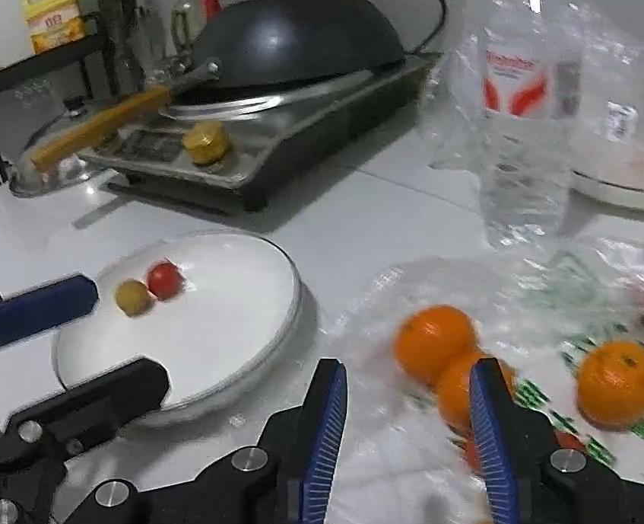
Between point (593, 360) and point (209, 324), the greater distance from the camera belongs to point (209, 324).
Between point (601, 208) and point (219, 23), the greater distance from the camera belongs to point (219, 23).
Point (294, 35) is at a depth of 494 mm.
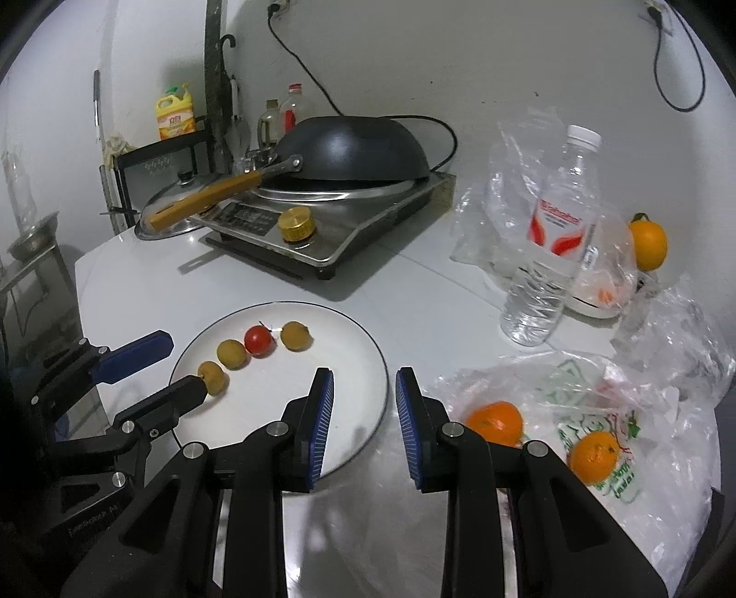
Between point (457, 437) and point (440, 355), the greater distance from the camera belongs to point (440, 355).
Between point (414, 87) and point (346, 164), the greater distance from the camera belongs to point (414, 87).
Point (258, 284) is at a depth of 348 mm.
